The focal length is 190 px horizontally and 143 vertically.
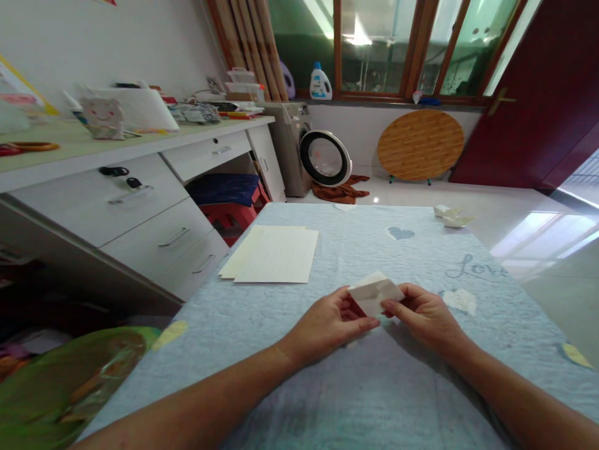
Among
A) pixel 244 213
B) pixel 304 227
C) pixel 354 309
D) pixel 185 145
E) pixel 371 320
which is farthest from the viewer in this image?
pixel 244 213

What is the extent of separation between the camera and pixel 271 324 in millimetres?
329

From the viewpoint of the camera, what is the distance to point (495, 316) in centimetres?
25.0

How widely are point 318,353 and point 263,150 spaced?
1244 millimetres

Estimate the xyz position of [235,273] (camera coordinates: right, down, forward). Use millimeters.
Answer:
(-114, 123, 423)

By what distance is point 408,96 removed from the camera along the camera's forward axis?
147.6cm

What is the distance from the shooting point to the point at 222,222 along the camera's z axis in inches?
58.61

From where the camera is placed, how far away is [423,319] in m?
0.210

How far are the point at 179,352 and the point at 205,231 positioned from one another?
2.008 feet

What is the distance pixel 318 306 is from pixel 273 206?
46.9 centimetres

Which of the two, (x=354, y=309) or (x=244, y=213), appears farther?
(x=244, y=213)

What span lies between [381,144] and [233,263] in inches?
74.57

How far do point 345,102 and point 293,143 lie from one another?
78.0cm

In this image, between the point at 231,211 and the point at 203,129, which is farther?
the point at 231,211

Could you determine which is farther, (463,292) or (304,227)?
(304,227)

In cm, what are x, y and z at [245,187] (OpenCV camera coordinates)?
(-22.2, -21.8, 94.8)

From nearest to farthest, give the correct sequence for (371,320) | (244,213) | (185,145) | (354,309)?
(371,320), (354,309), (185,145), (244,213)

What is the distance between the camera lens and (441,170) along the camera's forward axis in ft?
5.630

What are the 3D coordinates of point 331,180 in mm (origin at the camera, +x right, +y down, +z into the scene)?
(237, -443, 1419)

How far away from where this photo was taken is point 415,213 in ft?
1.735

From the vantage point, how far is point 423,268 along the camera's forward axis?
1.165ft

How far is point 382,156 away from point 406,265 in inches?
70.70

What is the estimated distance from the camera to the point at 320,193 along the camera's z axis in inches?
68.93
